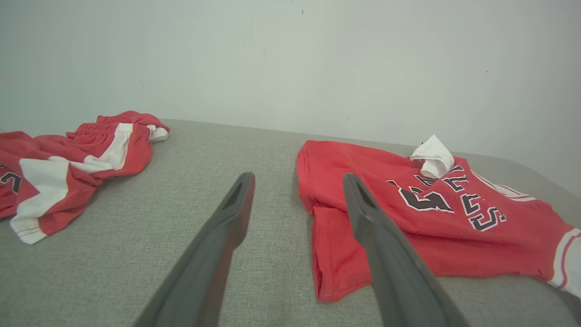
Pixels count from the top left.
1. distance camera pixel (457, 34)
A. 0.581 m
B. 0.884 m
A
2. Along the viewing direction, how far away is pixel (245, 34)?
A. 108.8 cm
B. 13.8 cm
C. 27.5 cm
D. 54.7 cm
D
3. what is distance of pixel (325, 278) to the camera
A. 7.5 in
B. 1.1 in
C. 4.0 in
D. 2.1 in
A
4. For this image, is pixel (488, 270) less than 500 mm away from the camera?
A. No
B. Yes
B
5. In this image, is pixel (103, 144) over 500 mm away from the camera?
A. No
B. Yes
A
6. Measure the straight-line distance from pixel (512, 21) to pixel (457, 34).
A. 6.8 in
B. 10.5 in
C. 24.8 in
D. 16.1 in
A
